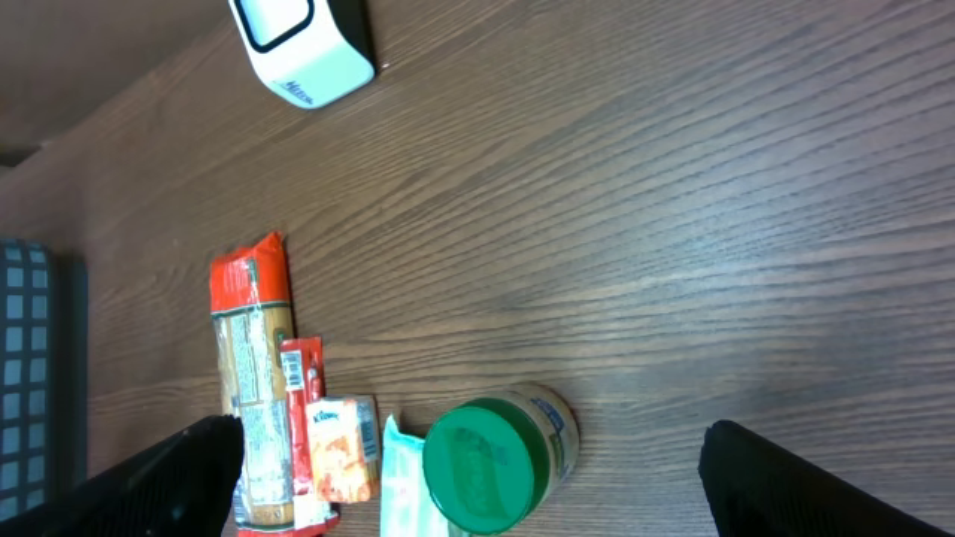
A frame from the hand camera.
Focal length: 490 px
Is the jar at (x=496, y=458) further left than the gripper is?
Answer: no
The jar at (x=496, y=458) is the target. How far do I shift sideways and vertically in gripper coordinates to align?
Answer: right 1.1cm; down 12.0cm
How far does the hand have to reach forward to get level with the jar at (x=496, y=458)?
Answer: approximately 11.1cm
